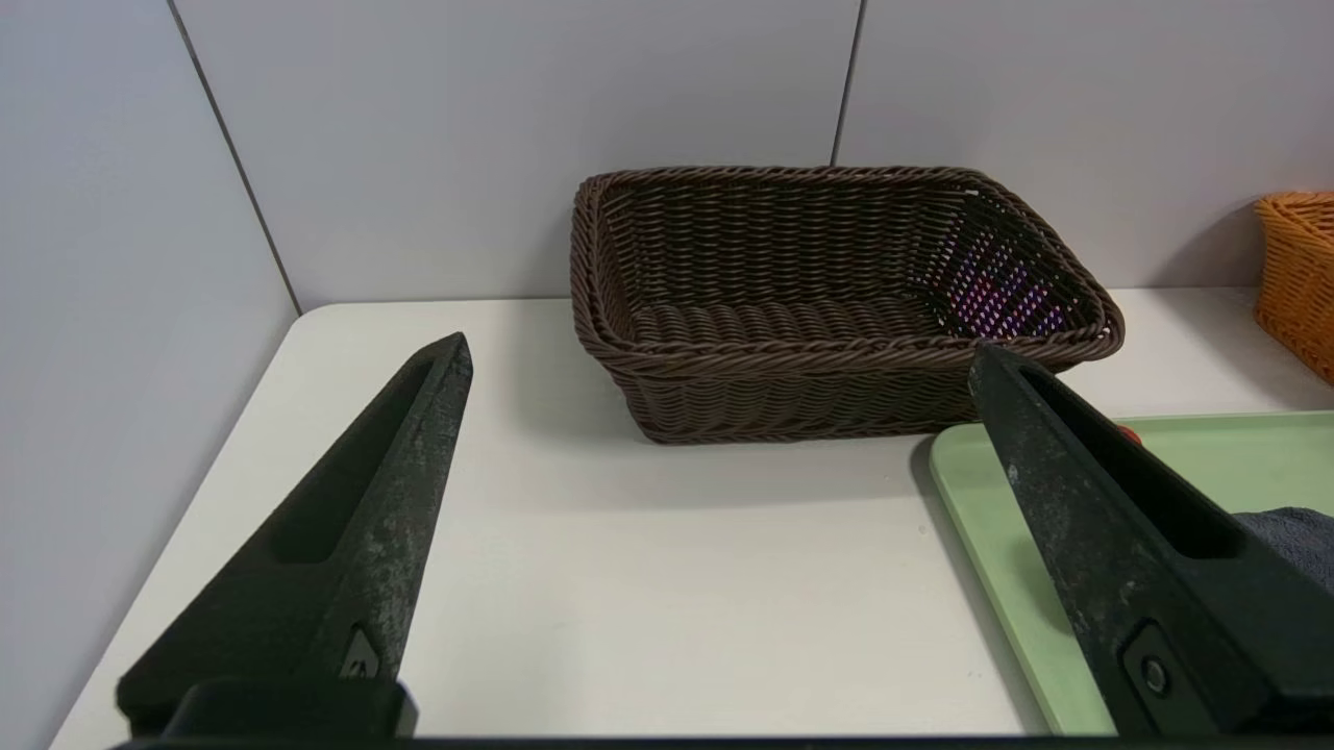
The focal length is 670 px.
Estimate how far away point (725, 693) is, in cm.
30.3
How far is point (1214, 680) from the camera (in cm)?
6.7
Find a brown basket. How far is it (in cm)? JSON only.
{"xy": [834, 301], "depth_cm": 51.7}
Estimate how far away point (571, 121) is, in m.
0.441
